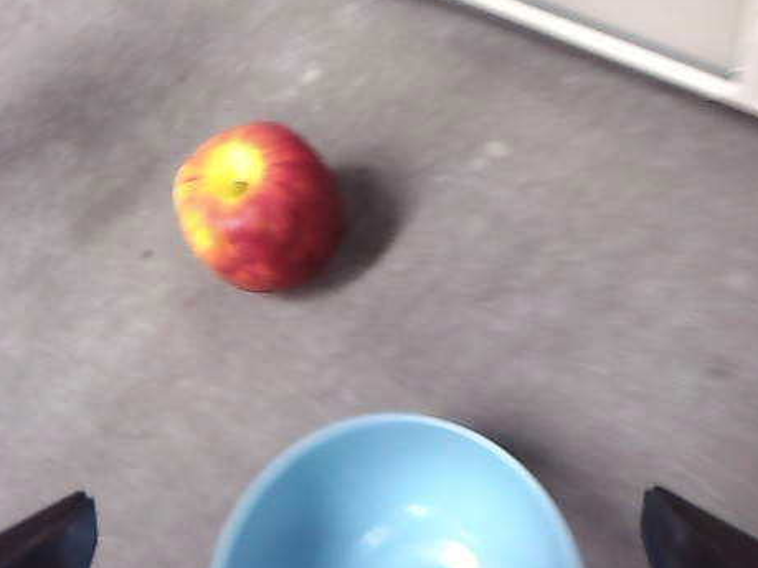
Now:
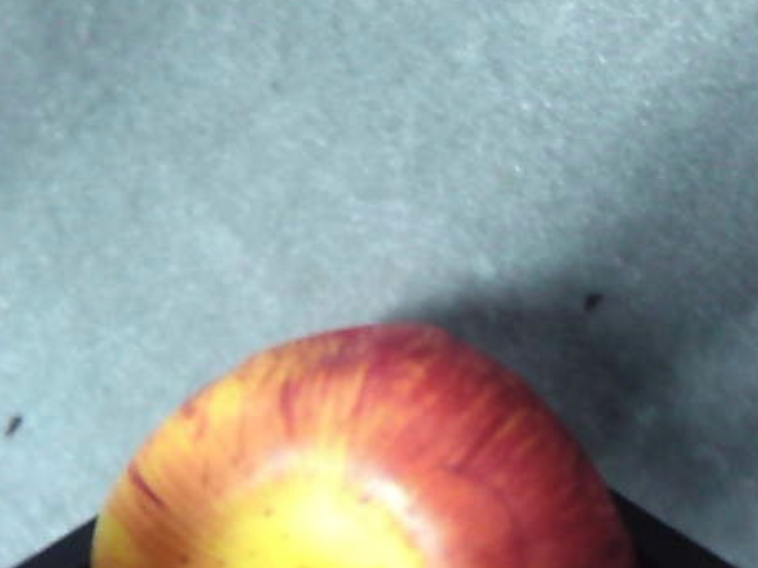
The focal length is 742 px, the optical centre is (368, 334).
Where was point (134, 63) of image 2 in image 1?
[207, 133]
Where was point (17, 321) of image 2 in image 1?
[158, 219]
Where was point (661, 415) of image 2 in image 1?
[388, 203]
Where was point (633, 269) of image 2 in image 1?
[378, 162]
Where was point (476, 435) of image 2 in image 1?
[284, 131]
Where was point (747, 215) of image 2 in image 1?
[413, 140]
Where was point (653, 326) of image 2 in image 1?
[384, 177]
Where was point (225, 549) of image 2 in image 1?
[223, 158]
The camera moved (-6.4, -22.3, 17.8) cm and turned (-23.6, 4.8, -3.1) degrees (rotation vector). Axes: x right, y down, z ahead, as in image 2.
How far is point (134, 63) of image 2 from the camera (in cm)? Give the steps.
Same point in image 1: (207, 133)
Lens distortion: small
Corrected for the turn = (207, 133) rotated by (23.6, -4.8, 3.1) degrees = (115, -287)
Shift in y = -287 - 63 = -350 px
Pixels from centre = -287 - 334 = -621 px
Depth = (focal length * move down - pixels from centre * move ahead) / shift = (742 * (-22.3) - (-621) * 17.8) / (-350) = (-16546.6 - (-11053.8)) / (-350) = -5492.8 / (-350) = 15.7 cm
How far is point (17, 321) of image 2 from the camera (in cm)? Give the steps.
Same point in image 1: (158, 219)
Lens distortion: small
Corrected for the turn = (158, 219) rotated by (23.6, -4.8, 3.1) degrees = (61, -164)
Shift in y = -164 - 321 = -485 px
Pixels from centre = -164 - 334 = -498 px
Depth = (focal length * move down - pixels from centre * move ahead) / shift = (742 * (-22.3) - (-498) * 17.8) / (-485) = (-16546.6 - (-8864.4)) / (-485) = -7682.2 / (-485) = 15.8 cm
